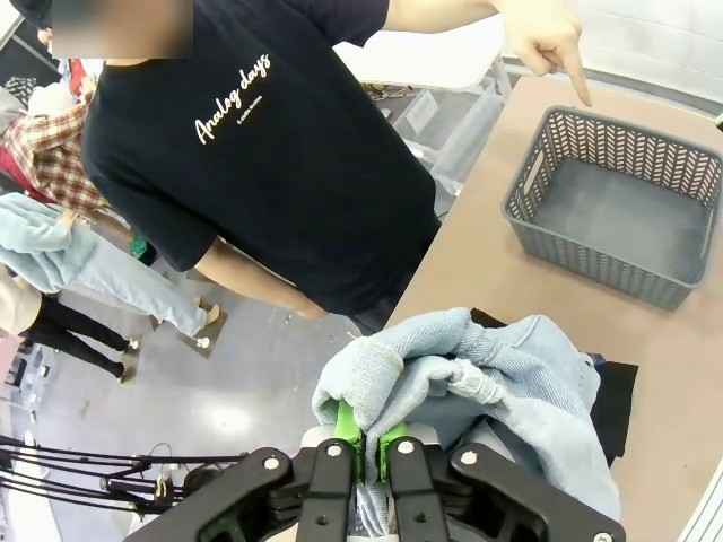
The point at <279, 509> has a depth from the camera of 9 cm.
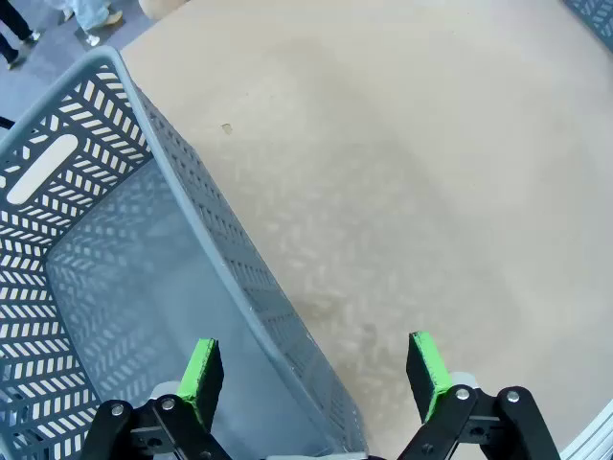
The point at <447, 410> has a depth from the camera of 8 cm.
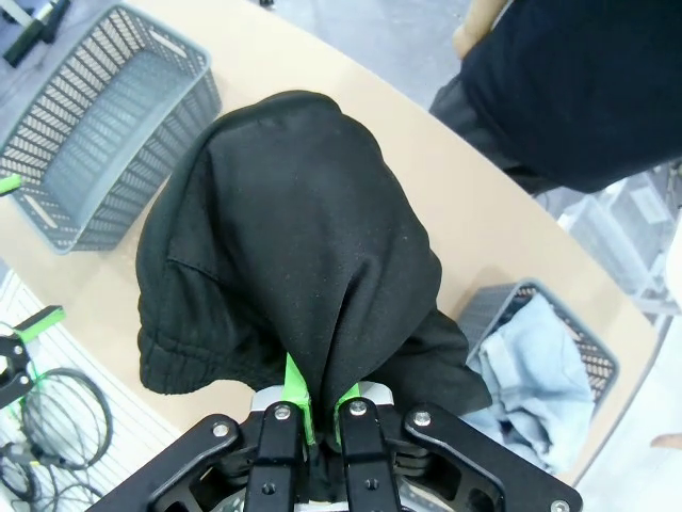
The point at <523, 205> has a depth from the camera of 54 cm.
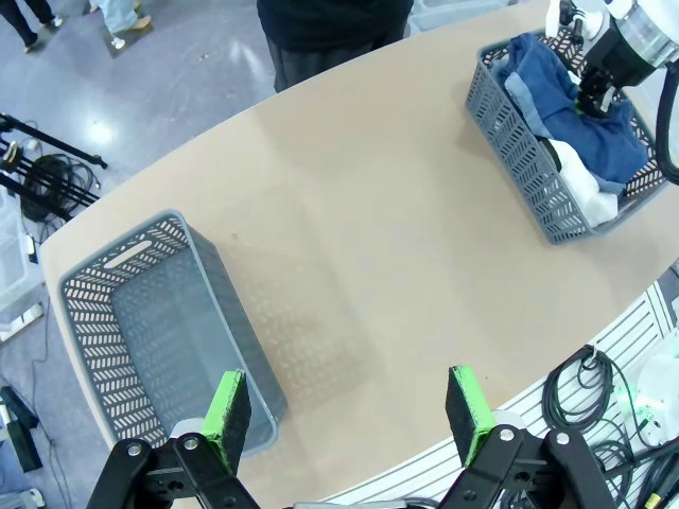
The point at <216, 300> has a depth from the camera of 42 cm.
